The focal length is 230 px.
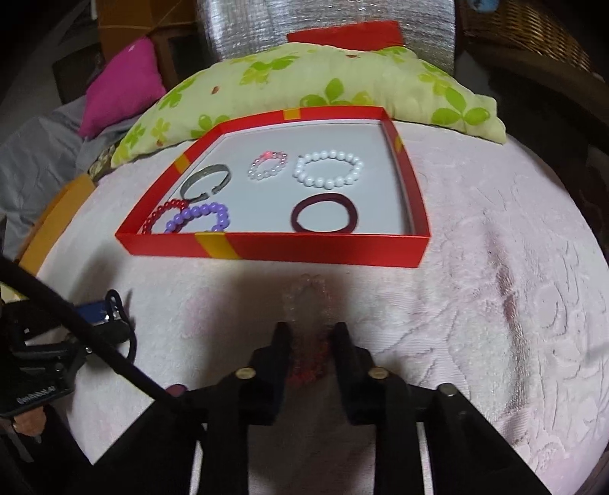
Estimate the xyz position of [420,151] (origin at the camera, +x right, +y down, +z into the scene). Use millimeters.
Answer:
(138, -145, 241)

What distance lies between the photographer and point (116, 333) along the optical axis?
125 millimetres

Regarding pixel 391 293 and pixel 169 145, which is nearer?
pixel 391 293

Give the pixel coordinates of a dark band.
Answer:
[324, 217]

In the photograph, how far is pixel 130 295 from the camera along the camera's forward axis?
161mm

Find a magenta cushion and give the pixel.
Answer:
(121,88)

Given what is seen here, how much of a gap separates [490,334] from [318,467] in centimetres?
12.6

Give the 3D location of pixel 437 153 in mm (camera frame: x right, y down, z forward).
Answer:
(164, -146, 239)

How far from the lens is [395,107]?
0.949 ft

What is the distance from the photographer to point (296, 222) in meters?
0.17

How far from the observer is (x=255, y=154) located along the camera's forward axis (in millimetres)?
258

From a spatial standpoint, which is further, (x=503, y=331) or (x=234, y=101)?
(x=234, y=101)

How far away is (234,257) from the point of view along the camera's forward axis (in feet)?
0.53

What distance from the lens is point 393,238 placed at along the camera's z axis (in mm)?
125

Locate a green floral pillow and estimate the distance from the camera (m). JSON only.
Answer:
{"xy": [324, 79], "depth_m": 0.281}

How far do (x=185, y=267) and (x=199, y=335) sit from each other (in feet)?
0.20

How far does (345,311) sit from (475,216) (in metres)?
0.16

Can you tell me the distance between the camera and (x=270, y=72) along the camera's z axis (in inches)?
11.75

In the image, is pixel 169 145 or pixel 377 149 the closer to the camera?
pixel 377 149

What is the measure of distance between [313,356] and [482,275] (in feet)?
0.43

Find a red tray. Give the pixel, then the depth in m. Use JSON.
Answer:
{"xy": [304, 249], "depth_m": 0.145}
